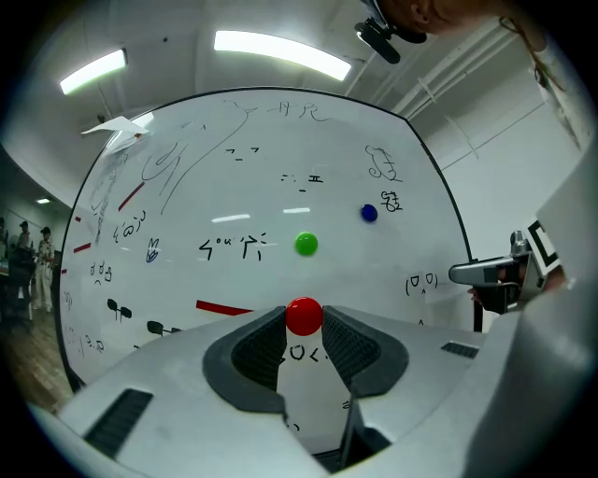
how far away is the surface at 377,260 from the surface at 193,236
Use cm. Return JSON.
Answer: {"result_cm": 26.6}
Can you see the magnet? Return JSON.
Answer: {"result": true}
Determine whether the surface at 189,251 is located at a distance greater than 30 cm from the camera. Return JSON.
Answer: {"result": false}
